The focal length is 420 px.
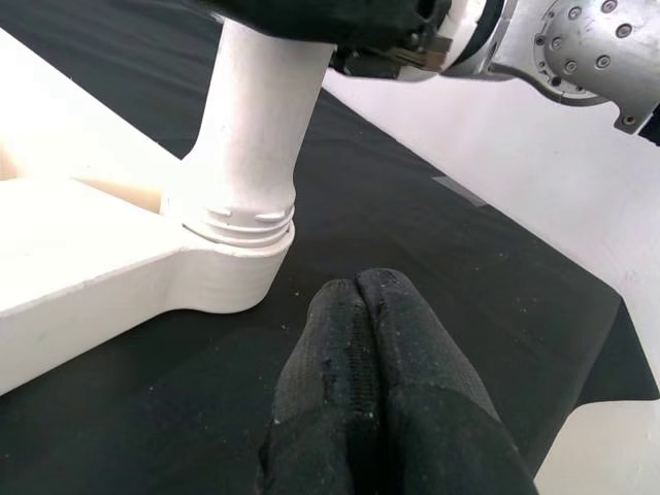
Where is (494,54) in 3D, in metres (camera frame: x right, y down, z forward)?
(0.074, -0.089, 0.191)

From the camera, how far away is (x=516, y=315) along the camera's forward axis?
1.192ft

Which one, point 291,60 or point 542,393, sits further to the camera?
point 542,393

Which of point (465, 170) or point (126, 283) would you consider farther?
point (465, 170)

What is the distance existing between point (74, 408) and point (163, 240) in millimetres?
76

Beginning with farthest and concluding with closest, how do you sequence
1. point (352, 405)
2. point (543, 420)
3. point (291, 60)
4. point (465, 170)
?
1. point (465, 170)
2. point (543, 420)
3. point (291, 60)
4. point (352, 405)

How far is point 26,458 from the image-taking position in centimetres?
14.8

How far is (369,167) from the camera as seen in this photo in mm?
502

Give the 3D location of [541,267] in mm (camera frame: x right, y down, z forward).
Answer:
(235, 23, 471)

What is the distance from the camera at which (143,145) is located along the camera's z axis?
0.223 metres

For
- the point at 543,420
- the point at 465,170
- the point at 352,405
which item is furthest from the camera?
the point at 465,170

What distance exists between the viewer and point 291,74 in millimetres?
163

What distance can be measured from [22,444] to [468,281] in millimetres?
328

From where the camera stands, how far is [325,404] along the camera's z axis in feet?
0.197

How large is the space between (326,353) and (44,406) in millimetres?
153

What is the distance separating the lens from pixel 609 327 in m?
0.432

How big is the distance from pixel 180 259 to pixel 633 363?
1.490ft

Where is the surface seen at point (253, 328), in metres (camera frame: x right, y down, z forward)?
(-0.044, 0.045, 0.232)

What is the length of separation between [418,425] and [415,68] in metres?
0.149

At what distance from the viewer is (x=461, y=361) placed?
0.218 feet

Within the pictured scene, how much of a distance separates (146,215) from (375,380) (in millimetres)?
173

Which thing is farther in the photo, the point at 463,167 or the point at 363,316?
the point at 463,167

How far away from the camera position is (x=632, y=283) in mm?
438
